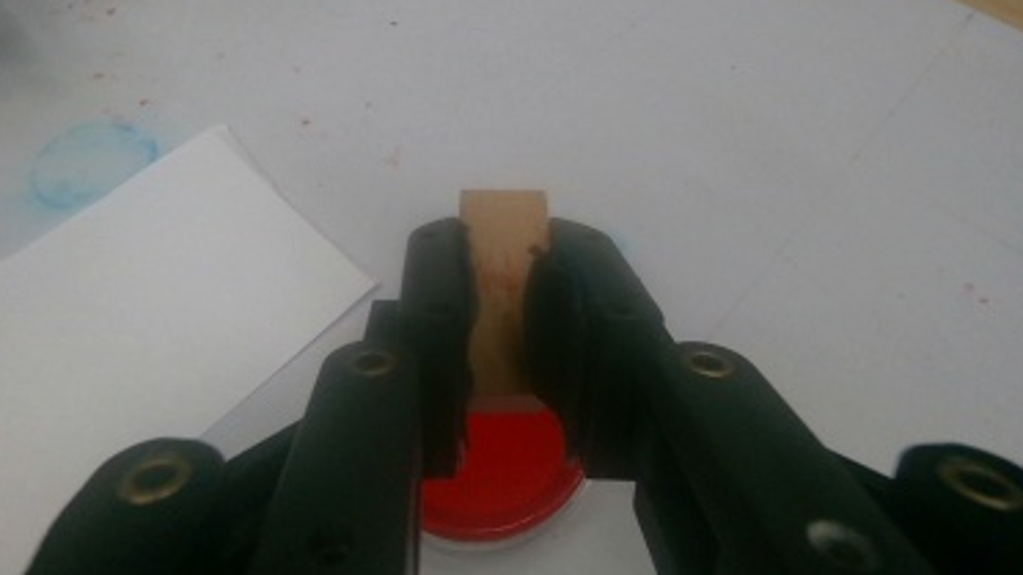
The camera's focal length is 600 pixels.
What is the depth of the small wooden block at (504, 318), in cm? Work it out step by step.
Actual size: about 4.0 cm
Endpoints: (504, 191), (504, 408)
Apparent size = 408 - 191 = 217 px
Depth = focal length * actual size / apparent size = 600 * 4.0 / 217 = 11.1 cm
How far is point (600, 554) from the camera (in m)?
0.174
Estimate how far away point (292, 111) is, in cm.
25.9
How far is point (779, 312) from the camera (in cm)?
21.9
